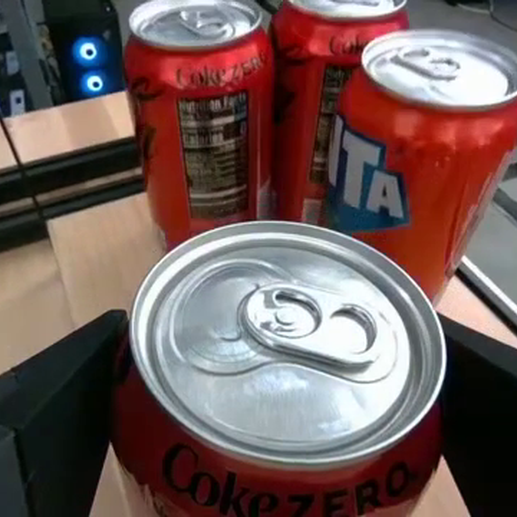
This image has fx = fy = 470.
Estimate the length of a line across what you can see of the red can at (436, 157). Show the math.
Real span: about 6.1 cm
Endpoints: (339, 109), (496, 187)
Span in the image = sqrt((496 - 339)^2 + (187 - 109)^2) = 175 px
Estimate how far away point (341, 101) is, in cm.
17.0
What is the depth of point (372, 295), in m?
0.09
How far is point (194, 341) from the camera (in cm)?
7.9
